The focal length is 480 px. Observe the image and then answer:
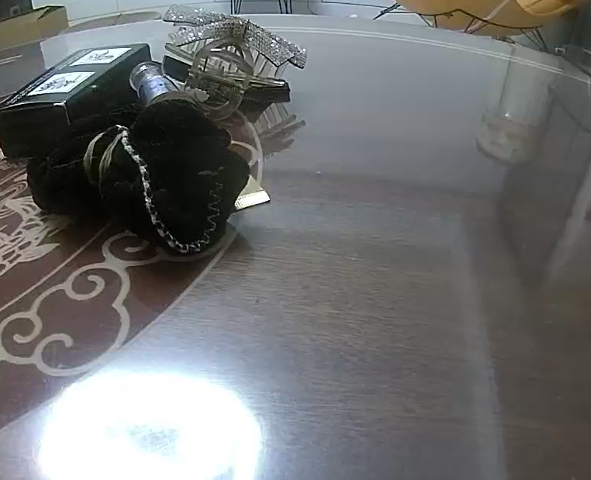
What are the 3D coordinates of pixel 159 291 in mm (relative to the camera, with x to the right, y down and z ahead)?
(-43, 15, 147)

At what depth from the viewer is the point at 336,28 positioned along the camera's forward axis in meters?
0.412

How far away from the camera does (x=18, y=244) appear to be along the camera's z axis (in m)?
0.169

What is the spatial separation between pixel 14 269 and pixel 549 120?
313mm

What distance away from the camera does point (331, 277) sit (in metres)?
0.151

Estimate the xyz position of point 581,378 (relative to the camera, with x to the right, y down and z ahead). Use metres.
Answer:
(0.089, 0.037, 0.122)

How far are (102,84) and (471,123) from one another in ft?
0.656

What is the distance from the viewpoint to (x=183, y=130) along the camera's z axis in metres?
0.157

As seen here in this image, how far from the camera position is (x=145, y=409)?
0.113 metres

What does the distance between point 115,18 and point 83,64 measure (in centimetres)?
274.2

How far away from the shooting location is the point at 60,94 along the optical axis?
209 millimetres

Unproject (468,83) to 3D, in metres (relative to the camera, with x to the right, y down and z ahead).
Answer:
(0.122, -0.119, 0.314)

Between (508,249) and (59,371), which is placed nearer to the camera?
(59,371)

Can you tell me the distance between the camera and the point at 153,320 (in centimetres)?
13.7

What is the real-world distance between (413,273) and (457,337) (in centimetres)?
2.9

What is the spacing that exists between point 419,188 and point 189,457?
0.468 ft

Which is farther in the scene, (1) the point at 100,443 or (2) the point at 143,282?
(2) the point at 143,282

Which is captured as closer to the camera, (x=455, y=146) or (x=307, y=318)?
(x=307, y=318)

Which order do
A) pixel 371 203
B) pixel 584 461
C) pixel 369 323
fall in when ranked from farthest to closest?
1. pixel 371 203
2. pixel 369 323
3. pixel 584 461

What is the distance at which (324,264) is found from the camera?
6.18 inches

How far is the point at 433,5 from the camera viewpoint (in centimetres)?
152.2

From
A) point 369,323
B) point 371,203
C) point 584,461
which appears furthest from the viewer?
point 371,203

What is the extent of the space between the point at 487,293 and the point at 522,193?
3.04 inches
